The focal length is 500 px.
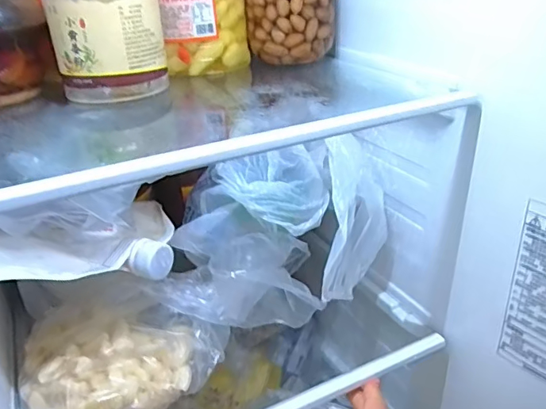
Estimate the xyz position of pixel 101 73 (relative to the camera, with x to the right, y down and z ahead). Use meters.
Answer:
(-0.128, -0.098, 0.372)

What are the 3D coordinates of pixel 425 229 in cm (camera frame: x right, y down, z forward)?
(13.7, 2.2, 44.7)

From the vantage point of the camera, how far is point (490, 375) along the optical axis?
1.415 ft

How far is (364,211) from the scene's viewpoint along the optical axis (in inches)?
17.71

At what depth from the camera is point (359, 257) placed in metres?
0.472

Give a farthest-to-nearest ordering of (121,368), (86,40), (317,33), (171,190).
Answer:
1. (171,190)
2. (317,33)
3. (121,368)
4. (86,40)

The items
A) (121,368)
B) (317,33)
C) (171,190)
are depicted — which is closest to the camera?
(121,368)

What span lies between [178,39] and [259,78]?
0.085 metres

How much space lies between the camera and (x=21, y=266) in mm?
366

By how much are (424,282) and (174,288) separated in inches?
9.17

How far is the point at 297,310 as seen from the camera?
0.447m

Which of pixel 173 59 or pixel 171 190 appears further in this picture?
pixel 171 190

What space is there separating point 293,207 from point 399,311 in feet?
0.502

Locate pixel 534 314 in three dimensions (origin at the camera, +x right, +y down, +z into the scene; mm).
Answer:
(191, 80, 364)

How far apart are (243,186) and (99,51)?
162 millimetres

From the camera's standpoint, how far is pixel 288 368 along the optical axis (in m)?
0.667

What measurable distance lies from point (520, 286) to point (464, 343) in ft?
0.338

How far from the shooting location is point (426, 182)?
43.0 cm

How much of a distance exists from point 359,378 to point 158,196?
337mm

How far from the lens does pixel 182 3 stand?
1.401ft

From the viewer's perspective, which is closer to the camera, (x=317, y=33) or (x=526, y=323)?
(x=526, y=323)

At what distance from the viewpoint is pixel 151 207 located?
501mm

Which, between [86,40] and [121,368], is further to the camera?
[121,368]
